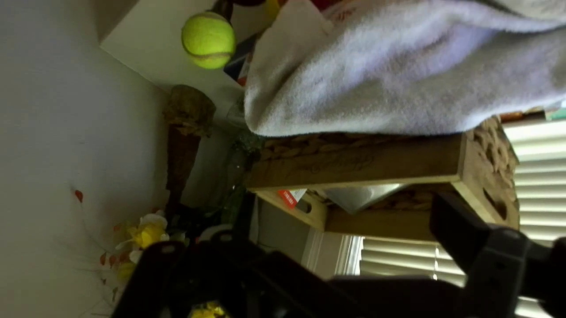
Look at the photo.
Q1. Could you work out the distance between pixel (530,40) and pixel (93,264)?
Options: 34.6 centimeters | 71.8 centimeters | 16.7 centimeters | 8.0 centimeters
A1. 71.8 centimeters

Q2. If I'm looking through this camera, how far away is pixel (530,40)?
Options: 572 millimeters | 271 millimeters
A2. 271 millimeters

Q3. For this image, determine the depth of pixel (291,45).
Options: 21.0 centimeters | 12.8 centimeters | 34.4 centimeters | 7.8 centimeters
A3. 34.4 centimeters

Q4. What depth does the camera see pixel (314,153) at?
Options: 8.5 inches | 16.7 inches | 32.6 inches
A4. 16.7 inches

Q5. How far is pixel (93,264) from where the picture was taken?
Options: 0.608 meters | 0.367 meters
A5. 0.608 meters

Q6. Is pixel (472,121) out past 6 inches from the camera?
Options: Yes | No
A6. Yes

